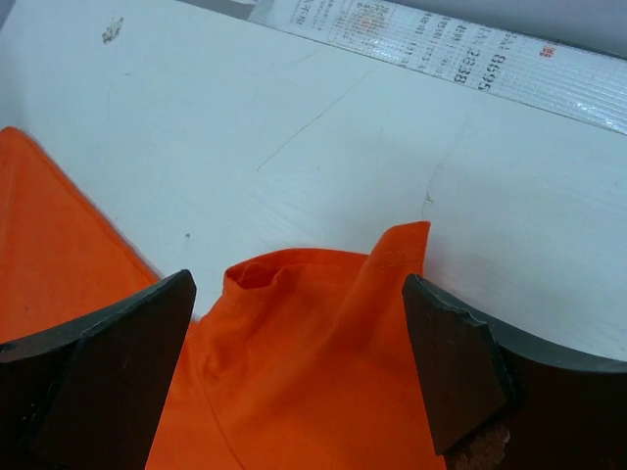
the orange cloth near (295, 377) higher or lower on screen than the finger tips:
lower
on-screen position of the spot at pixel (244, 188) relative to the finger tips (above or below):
above
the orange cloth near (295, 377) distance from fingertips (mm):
81
